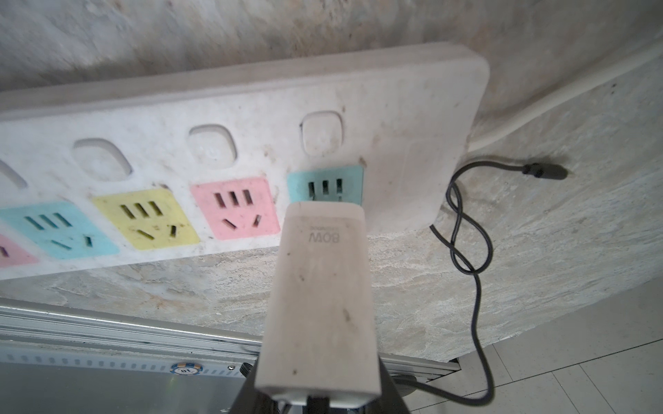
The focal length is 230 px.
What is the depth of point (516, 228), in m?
0.19
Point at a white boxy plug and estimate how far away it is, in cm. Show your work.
Pixel: (323, 286)
Edges: (268, 302), (373, 306)
Apparent span = √((373 − 268)² + (306 − 302)²) = 105 px
True span ≈ 3.4 cm
Depth = focal length × true span / apparent span = 230 × 3.4 / 105 = 7.4 cm
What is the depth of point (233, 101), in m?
0.08
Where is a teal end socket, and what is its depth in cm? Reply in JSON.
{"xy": [325, 185], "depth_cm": 10.9}
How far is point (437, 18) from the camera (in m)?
0.10
